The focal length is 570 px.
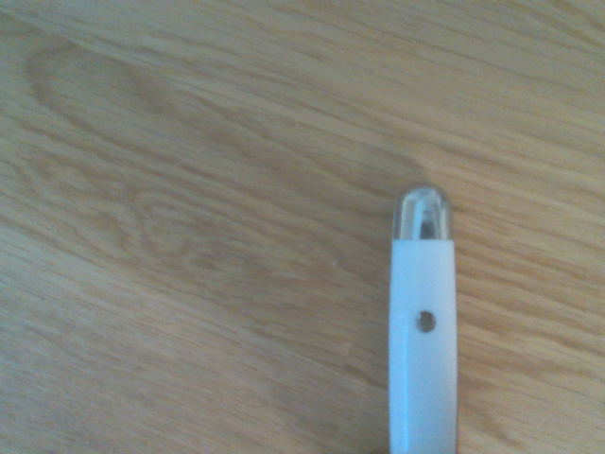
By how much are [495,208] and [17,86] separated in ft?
0.41

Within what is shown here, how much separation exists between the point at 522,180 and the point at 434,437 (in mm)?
66

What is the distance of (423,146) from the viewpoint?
5.76 inches

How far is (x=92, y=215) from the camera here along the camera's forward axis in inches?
5.80

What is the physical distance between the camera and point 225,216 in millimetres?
147

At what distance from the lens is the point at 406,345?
130 millimetres

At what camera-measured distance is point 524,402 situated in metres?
0.14

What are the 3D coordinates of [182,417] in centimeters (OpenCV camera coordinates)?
(-3.1, 5.0, 14.6)

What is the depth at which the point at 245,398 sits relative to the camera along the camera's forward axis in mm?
146

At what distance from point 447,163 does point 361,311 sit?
0.143ft

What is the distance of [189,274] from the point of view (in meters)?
0.15

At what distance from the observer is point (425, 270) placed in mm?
132

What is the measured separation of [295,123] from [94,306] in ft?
0.23

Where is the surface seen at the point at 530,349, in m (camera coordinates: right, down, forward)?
(0.057, 0.032, 0.145)

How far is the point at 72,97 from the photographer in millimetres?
148

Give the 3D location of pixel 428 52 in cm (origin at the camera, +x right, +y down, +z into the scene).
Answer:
(3.2, -4.3, 14.7)

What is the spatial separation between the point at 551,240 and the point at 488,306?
0.02 meters

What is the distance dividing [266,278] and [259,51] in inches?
2.29
